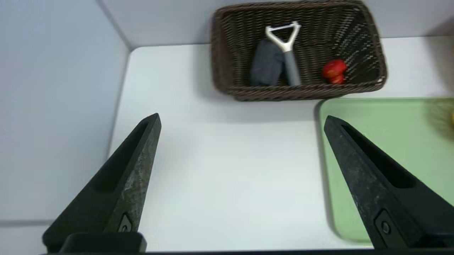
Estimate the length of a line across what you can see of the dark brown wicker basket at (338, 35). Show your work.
Physical span ≈ 29.6 cm
Opposite edges: (211, 53), (381, 46)
Apparent span = √((381 - 211)² + (53 - 46)²) = 170 px
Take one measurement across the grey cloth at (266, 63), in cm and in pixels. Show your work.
Physical span ≈ 5.9 cm
Opposite edges: (253, 60), (282, 68)
Apparent span = √((282 - 253)² + (68 - 60)²) = 30 px
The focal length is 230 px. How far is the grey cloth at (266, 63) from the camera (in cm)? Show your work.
Distance = focal length × physical span / apparent span = 230 × 5.9 / 30 = 45.2 cm
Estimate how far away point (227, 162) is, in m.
0.443
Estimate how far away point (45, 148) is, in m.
0.322
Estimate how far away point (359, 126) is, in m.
0.448
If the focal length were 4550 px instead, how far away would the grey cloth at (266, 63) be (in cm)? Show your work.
Distance = focal length × physical span / apparent span = 4550 × 5.9 / 30 = 894.8 cm
